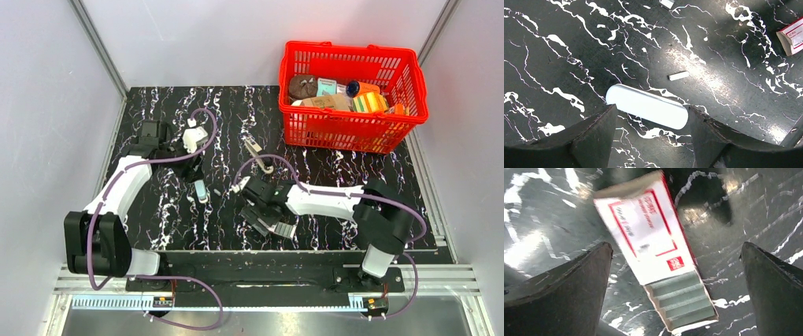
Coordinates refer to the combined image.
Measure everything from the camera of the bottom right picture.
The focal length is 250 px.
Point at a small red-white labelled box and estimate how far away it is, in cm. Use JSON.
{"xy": [642, 223], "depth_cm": 14.4}
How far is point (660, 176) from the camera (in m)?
0.136
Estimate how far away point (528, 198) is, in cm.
14.1
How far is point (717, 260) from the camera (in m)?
0.177
